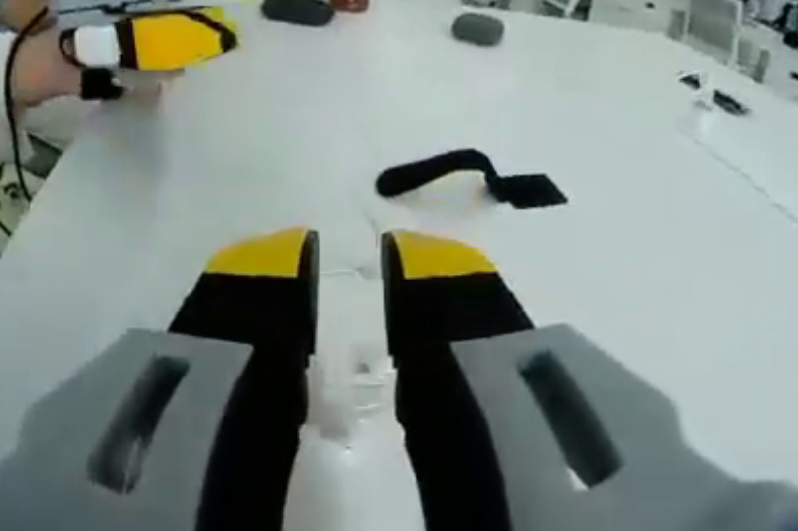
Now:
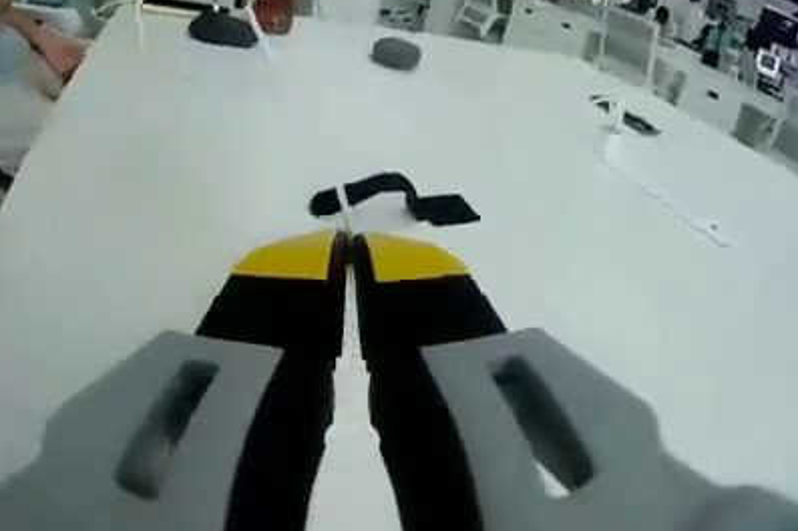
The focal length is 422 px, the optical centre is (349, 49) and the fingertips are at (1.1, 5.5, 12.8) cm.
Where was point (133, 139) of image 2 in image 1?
[192, 117]
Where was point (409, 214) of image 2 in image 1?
[488, 194]
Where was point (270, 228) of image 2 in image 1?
[331, 208]
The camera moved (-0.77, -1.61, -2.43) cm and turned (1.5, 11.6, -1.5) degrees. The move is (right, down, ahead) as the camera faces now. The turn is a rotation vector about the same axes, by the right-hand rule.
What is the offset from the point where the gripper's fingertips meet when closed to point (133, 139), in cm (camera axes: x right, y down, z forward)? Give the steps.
In image 1: (192, 117)
Lens distortion: too large to triangulate
Depth ≈ 28.6 cm
Right of the camera ≈ -16.4 cm
Down from the camera ≈ 6.8 cm
Offset = (right, down, depth) - fingertips = (-16.4, 6.8, 28.6) - (1.1, 5.5, 12.8) = (-17.5, 1.3, 15.8) cm
Between the fingers? no
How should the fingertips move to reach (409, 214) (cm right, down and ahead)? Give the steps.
In image 1: (488, 194)
Lens distortion: too large to triangulate
Depth ≈ 28.2 cm
Right of the camera ≈ 4.2 cm
Down from the camera ≈ 11.7 cm
Offset = (right, down, depth) - fingertips = (4.2, 11.7, 28.2) - (1.1, 5.5, 12.8) = (3.1, 6.2, 15.4) cm
Between the fingers? no
